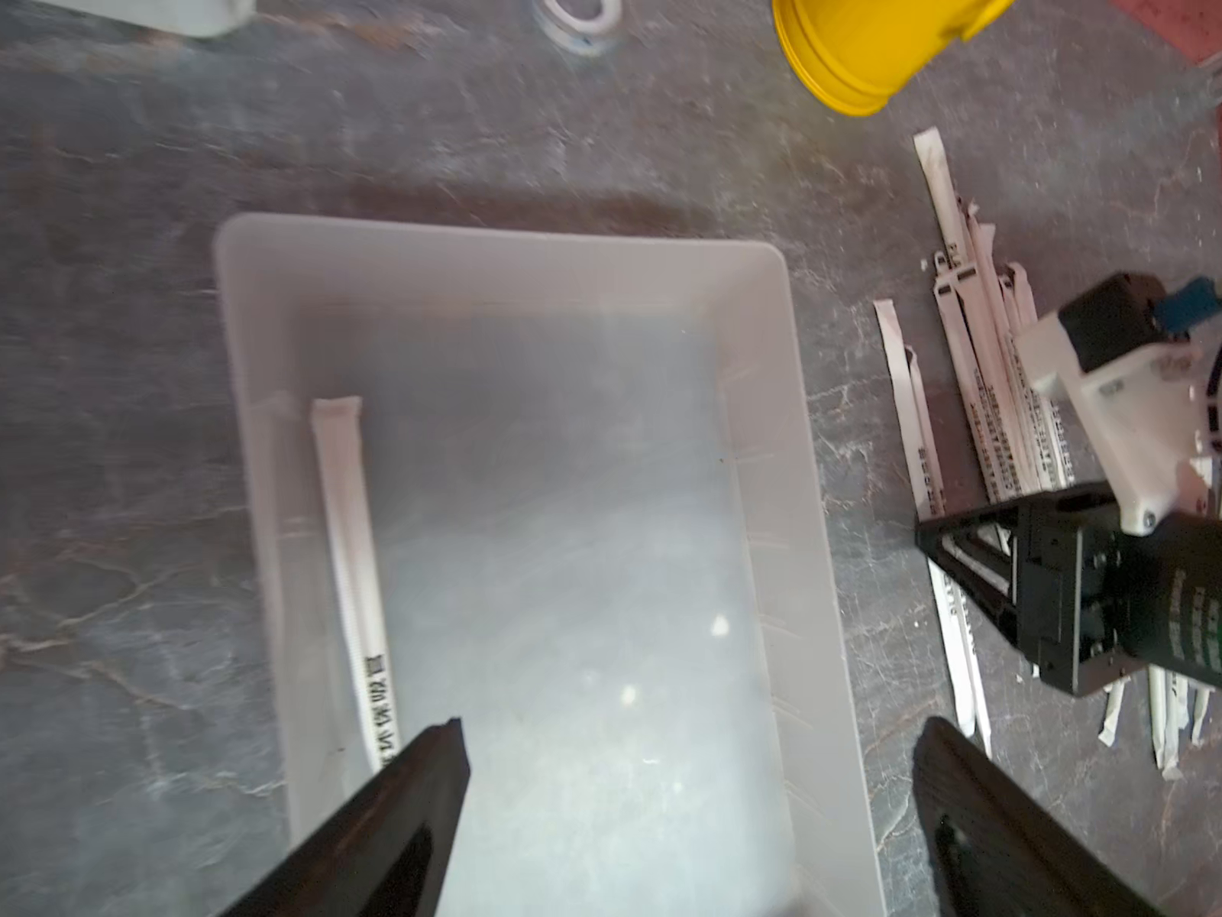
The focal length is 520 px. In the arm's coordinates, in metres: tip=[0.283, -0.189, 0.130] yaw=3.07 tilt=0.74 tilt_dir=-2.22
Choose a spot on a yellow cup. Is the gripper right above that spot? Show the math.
Yellow cup: pixel (856, 46)
Going straight down, the gripper lands at: (551, 632)
Error right in the image ≈ 0.141 m
Error up in the image ≈ 0.270 m
Image right, in the arm's axes = (cos(yaw), sin(yaw)) = (cos(3.07), sin(3.07)) = (-0.997, 0.072)
Image up, in the arm's axes = (-sin(yaw), cos(yaw)) = (-0.072, -0.997)
Move = error right · image right + error up · image up = 0.141 · (-0.997, 0.072) + 0.270 · (-0.072, -0.997) = (-0.160, -0.259) m
Goal = tip + move = (0.283, -0.189) + (-0.160, -0.259) = (0.123, -0.448) m
Length of the move = √((-0.160)² + (-0.259)²) = 0.304 m
Lined up (within 0.02 m)? 0.304 ≥ 0.02, so no
